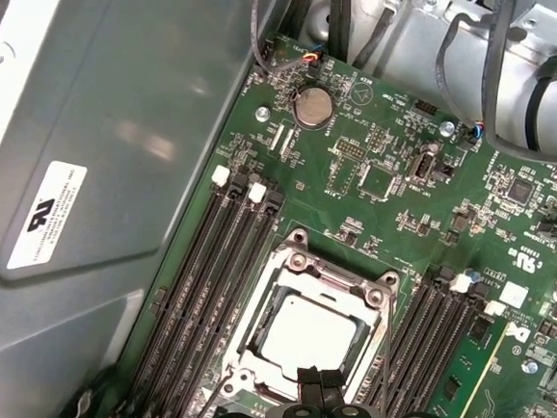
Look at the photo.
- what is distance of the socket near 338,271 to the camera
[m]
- Maybe 0.21 meters.
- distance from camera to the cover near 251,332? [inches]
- Somewhere near 8 inches.
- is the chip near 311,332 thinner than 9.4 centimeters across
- Yes.
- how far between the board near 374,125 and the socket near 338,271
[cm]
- That's roughly 8 centimeters.
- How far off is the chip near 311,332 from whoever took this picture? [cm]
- Looks like 20 centimeters.
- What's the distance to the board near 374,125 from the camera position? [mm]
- The board near 374,125 sits about 208 millimeters away.
